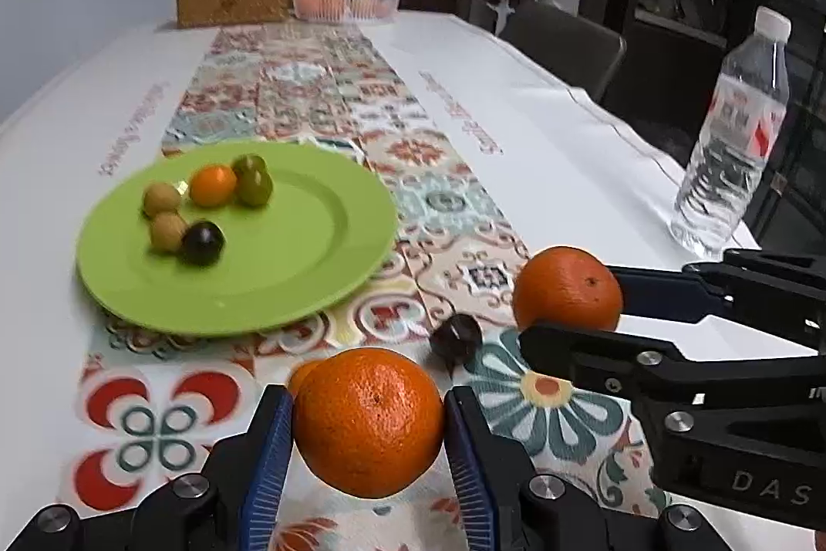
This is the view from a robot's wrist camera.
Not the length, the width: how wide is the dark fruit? Approximately 2.6 centimeters
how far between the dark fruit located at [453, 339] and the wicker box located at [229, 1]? Approximately 96.7 centimeters
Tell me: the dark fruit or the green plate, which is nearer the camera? The dark fruit
